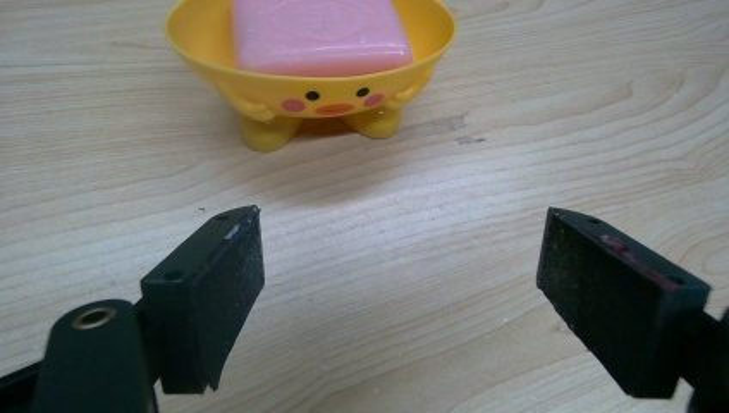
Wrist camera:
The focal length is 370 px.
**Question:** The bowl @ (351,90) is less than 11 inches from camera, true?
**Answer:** yep

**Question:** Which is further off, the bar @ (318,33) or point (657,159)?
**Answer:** point (657,159)

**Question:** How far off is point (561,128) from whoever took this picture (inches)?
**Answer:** about 9.2 inches

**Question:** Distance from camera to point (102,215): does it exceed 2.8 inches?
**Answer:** yep

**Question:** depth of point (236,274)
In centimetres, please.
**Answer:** about 8.2 centimetres

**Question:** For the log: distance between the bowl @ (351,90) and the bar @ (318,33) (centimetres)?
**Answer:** about 3.1 centimetres

